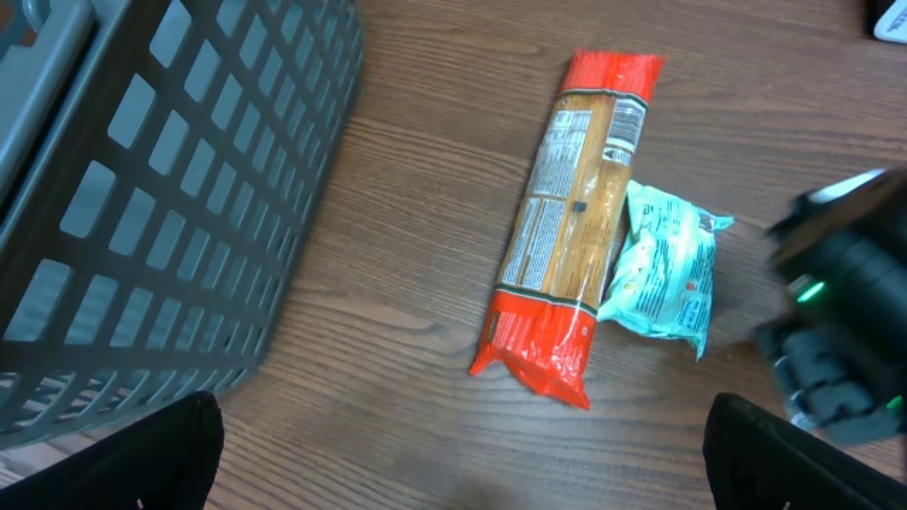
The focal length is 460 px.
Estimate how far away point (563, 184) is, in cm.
35.9
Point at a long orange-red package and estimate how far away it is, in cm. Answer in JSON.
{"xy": [546, 299], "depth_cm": 33.4}
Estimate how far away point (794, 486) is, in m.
0.065
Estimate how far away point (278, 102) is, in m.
0.272
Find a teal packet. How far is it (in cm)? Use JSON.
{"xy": [656, 303], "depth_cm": 33.5}
